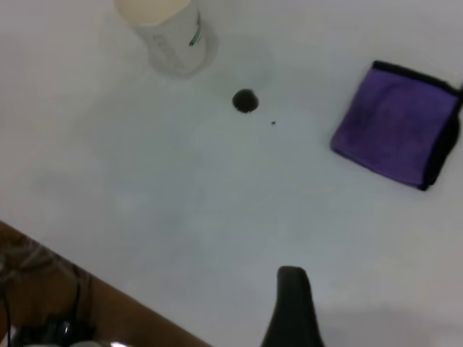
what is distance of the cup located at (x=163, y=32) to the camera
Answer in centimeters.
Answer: 44.7 centimeters
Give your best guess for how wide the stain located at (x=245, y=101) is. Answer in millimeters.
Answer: 30 millimeters
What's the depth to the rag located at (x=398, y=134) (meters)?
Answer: 0.469 meters
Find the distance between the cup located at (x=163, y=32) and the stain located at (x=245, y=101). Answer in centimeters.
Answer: 12.6 centimeters
